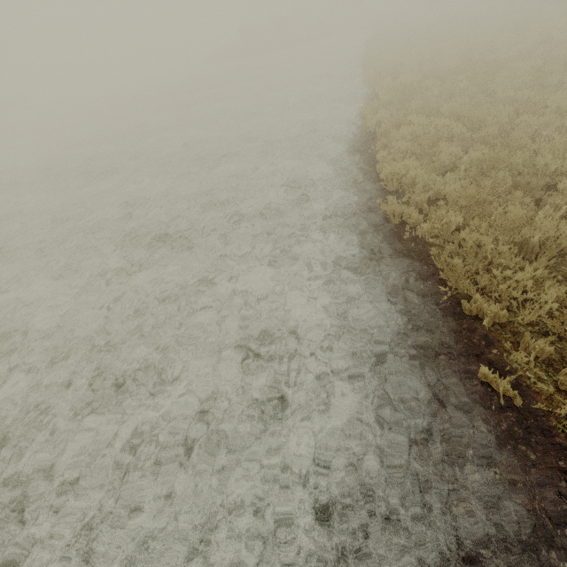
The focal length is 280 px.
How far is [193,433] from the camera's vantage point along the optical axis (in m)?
3.59

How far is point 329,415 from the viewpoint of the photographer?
3.43 m

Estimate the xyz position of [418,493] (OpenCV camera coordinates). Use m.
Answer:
(1.30, 2.01, 2.72)

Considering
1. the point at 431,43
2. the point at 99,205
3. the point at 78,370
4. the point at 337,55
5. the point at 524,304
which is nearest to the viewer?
the point at 524,304

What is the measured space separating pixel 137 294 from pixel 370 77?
45.7 feet

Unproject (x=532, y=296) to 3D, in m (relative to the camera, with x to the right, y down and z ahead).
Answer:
(2.94, 0.15, 3.35)

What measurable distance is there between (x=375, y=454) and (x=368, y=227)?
4090 mm

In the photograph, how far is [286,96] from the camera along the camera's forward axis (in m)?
15.8

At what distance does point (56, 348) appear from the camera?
16.6 feet

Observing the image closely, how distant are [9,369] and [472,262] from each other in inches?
304

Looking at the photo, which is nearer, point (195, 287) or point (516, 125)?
point (195, 287)

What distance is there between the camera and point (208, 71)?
3064cm

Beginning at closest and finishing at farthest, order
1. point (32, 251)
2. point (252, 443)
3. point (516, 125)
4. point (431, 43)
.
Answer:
point (252, 443) < point (516, 125) < point (32, 251) < point (431, 43)

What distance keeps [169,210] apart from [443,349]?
7471mm

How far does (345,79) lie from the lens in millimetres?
16203

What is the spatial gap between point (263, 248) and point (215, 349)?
2450 mm

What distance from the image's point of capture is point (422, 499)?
8.80ft

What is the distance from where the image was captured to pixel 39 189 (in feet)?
37.7

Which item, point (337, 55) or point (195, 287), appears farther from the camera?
point (337, 55)

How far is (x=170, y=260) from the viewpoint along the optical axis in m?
6.32

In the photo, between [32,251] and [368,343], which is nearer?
[368,343]

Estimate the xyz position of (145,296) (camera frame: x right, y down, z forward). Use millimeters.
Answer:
(-2726, 254, 5609)
